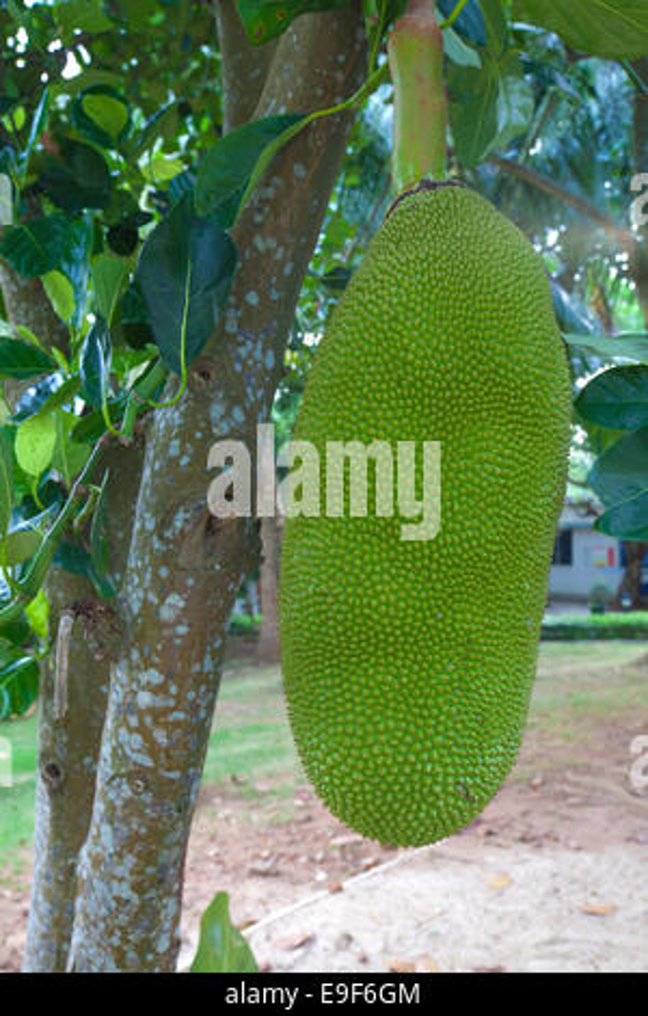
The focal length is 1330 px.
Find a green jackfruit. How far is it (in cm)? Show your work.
Pixel: (463, 589)
Edge pixels: (392, 841), (463, 193)
Apparent size = √((463 - 392)² + (841 - 193)²) = 652 px
True size ≈ 46.4 cm
Depth = focal length × true size / apparent size = 1330 × 46.4 / 652 = 94.7 cm
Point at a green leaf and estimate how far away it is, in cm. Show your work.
Pixel: (184, 282)
Edge pixels: (178, 372), (189, 197)
Apparent size = √((189 - 178)² + (372 - 197)²) = 175 px
True size ≈ 12.1 cm
Depth = focal length × true size / apparent size = 1330 × 12.1 / 175 = 92.0 cm
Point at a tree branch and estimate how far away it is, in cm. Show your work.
Pixel: (195, 539)
Edge pixels: (98, 967), (325, 14)
Apparent size = √((325 - 98)² + (967 - 14)²) = 980 px
True size ≈ 77.9 cm
Depth = focal length × true size / apparent size = 1330 × 77.9 / 980 = 105.7 cm
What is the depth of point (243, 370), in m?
1.052
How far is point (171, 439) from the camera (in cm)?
104.9
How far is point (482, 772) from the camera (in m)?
0.939
